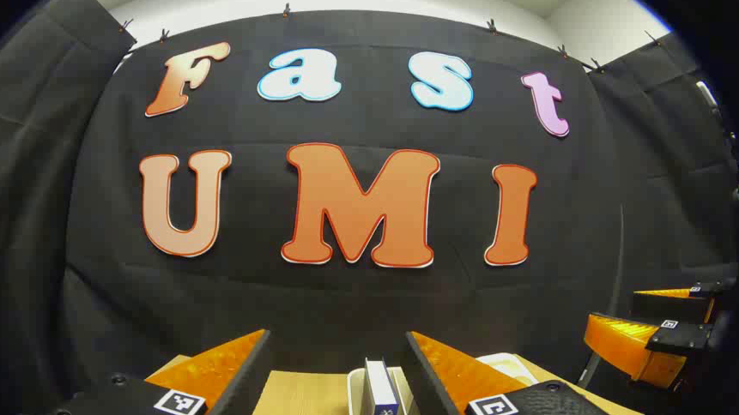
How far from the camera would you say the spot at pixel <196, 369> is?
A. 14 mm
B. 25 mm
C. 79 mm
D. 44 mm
C
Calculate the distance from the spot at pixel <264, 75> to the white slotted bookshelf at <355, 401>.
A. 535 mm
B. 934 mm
B
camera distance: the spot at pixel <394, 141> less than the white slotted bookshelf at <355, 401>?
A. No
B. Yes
A
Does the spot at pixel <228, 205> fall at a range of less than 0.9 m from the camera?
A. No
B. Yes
B
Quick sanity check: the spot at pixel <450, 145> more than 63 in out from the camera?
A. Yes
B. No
B
